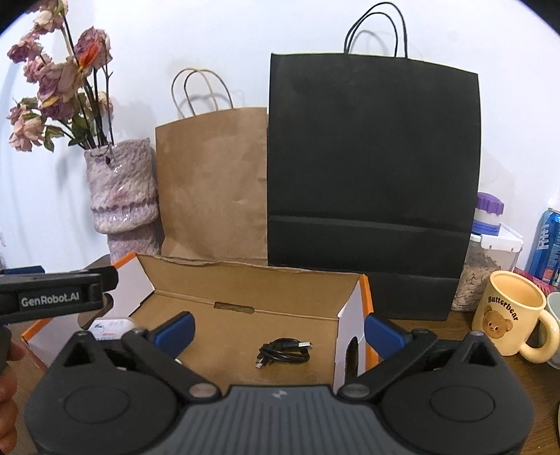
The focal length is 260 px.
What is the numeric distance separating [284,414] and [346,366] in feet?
0.631

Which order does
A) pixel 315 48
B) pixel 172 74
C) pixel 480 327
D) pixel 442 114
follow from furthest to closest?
pixel 172 74, pixel 315 48, pixel 480 327, pixel 442 114

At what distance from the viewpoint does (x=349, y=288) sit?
297 mm

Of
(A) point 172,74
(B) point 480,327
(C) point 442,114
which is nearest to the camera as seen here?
(C) point 442,114

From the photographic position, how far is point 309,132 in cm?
26.3

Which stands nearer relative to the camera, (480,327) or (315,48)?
(480,327)

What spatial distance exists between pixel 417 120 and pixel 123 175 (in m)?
0.411

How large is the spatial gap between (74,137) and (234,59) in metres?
0.308

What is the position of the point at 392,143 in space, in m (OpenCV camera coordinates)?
(0.120, -0.118, 0.245)

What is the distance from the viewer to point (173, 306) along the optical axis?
13.57 inches

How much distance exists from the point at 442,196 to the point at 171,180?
1.277 feet

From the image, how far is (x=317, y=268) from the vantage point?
320 millimetres

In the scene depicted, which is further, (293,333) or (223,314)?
(223,314)

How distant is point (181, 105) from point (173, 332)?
1.382 ft

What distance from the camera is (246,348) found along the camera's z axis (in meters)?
0.280

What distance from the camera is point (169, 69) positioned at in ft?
1.152

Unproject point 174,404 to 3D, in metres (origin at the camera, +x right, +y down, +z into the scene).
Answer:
(-0.024, 0.034, 0.048)

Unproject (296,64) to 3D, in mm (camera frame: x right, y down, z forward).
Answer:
(17, -211, 236)

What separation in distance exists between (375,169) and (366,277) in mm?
120

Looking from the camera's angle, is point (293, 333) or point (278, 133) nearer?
point (278, 133)

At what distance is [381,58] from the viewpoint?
21.0cm

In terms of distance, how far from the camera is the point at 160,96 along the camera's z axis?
0.376m

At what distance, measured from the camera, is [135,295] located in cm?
33.3
